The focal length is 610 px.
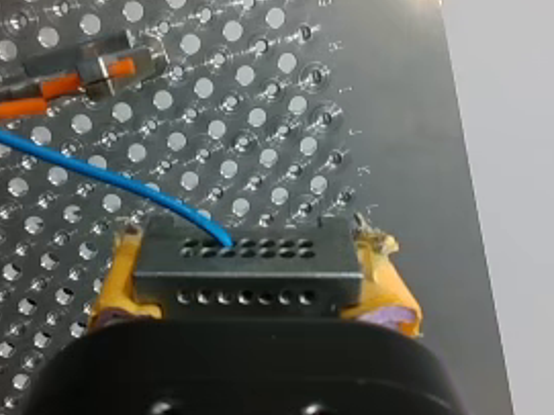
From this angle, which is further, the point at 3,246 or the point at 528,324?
the point at 528,324

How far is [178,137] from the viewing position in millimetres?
320

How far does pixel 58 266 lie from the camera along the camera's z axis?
316 millimetres

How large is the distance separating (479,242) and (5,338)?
0.861 feet

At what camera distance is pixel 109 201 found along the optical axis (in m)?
0.315

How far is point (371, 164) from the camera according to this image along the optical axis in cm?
33.0

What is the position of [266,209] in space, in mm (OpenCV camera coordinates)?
(-6, 1, 334)

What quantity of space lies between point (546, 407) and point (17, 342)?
323mm

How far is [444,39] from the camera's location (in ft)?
1.033

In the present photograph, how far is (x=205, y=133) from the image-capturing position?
320 mm

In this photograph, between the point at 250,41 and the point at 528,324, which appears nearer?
the point at 250,41

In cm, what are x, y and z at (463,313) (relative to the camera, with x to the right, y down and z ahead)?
(10.8, 6.2, 36.1)

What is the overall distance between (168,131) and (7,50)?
0.275 feet

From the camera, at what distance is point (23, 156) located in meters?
0.296

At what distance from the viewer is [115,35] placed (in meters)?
0.282

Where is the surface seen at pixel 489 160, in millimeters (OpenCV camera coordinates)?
(117, -26, 348)

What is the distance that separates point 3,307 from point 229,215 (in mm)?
128

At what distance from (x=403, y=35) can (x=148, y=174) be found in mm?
146

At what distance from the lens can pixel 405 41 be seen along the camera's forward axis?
31.3 centimetres

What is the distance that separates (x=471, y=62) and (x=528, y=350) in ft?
0.590
